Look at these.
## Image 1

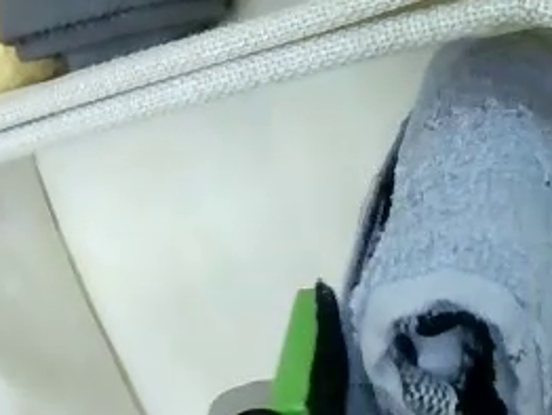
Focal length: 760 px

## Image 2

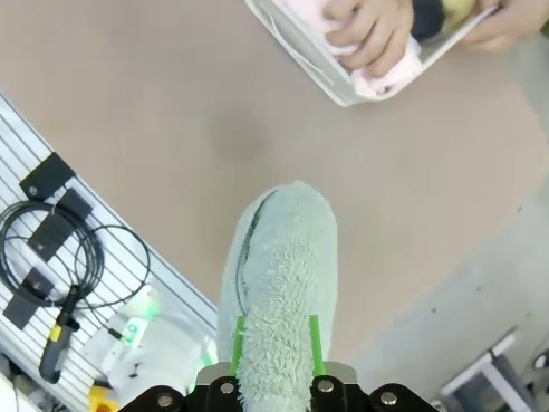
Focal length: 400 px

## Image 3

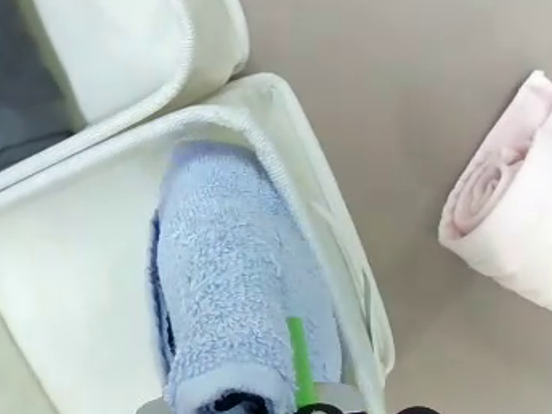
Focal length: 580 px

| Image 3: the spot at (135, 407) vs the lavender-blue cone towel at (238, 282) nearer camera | The lavender-blue cone towel at (238, 282) |
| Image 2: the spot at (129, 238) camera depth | 0.709 m |
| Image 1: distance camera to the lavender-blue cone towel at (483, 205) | 0.123 m |
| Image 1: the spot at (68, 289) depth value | 0.361 m |
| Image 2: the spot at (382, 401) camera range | 0.094 m |
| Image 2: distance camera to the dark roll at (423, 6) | 0.450 m |
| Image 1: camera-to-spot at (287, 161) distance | 0.314 m |
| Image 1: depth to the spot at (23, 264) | 0.339 m |
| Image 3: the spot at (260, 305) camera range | 0.134 m |
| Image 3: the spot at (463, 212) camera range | 0.331 m |
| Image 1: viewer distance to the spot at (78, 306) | 0.364 m |
